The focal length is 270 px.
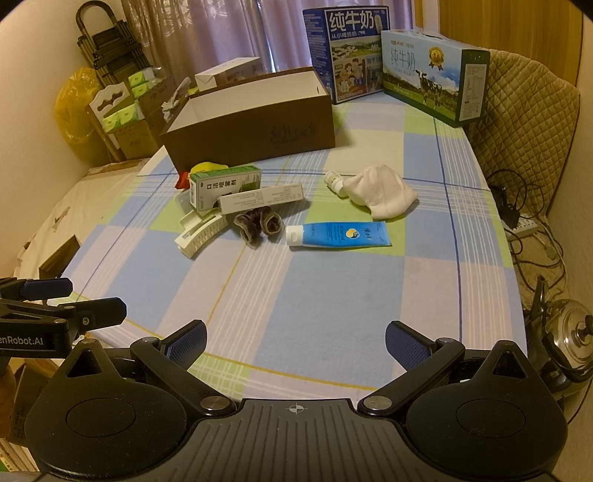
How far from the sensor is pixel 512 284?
0.930 feet

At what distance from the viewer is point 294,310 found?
32.7 centimetres

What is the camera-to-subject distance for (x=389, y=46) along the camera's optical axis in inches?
21.75

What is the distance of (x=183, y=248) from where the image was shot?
394 mm

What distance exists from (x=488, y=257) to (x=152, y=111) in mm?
1509

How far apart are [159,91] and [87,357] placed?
159.9 centimetres

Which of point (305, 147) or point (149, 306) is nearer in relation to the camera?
point (149, 306)

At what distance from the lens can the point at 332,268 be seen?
1.165 ft

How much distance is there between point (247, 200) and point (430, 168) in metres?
0.33

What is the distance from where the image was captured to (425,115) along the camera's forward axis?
0.58m

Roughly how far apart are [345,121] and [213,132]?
0.32 meters

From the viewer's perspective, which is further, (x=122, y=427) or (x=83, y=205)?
(x=83, y=205)

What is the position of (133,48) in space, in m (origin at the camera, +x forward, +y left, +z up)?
(1.374, 1.245, 1.585)

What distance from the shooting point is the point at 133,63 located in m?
1.44

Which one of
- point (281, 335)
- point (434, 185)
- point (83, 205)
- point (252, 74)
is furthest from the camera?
point (83, 205)

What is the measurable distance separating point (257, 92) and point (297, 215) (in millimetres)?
434

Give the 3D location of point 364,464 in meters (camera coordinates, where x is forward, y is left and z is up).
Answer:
(0.039, -0.012, -0.038)

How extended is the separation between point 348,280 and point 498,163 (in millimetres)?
744

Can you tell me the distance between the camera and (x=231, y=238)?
1.378 ft

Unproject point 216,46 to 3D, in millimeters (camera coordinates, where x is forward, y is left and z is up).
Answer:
(1378, 527, 1381)

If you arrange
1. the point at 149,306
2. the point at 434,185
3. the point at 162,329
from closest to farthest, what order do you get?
the point at 162,329
the point at 149,306
the point at 434,185

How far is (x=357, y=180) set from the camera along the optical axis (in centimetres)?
38.5
